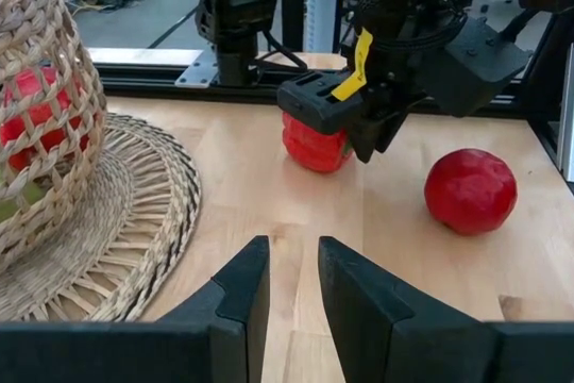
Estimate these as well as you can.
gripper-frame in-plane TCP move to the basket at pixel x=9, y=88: 15 cm left, 5 cm up
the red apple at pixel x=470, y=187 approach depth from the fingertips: 15 cm
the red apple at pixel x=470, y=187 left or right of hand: right
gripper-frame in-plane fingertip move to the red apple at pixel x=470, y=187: 15 cm right, 3 cm down
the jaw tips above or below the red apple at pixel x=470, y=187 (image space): below
